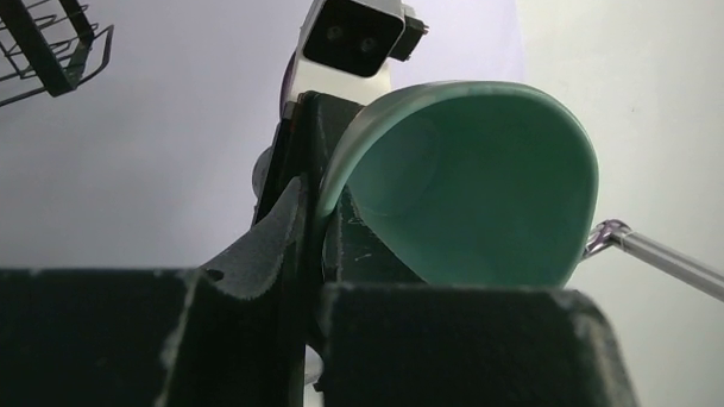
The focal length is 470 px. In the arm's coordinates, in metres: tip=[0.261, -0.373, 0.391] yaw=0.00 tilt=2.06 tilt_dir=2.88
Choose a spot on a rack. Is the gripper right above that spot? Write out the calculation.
Rack: at (19, 12)
Spot straight below the gripper: (323, 190)
Error right in the picture ≈ -0.260 m
Error up in the picture ≈ 0.115 m
Picture right, in the arm's axes = (cos(yaw), sin(yaw)) = (cos(0.00), sin(0.00)) = (1.000, 0.000)
Picture up, in the arm's axes = (-sin(yaw), cos(yaw)) = (0.000, 1.000)
Move = error right × picture right + error up × picture up = -0.260 × (1.000, 0.000) + 0.115 × (0.000, 1.000) = (-0.260, 0.115) m
Target = tip + move = (0.261, -0.373) + (-0.260, 0.115) = (0.001, -0.258) m
Length of the move = √((-0.260)² + 0.115²) = 0.284 m
Lined up (within 0.02 m)? 0.284 ≥ 0.02, so no
